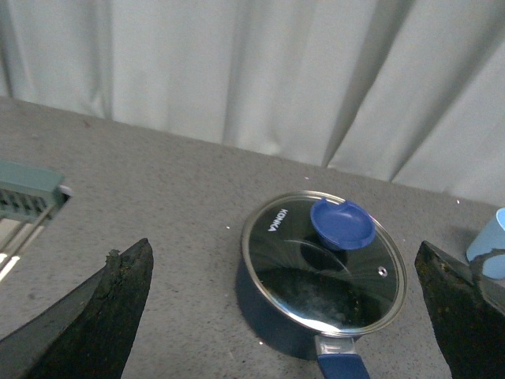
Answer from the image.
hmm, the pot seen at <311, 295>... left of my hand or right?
right
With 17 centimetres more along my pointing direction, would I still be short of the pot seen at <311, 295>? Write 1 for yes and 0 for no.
0
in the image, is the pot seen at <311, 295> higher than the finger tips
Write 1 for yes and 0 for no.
0
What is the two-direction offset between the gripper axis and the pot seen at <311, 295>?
right: 4.3 centimetres, then down: 15.1 centimetres
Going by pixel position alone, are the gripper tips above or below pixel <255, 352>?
above
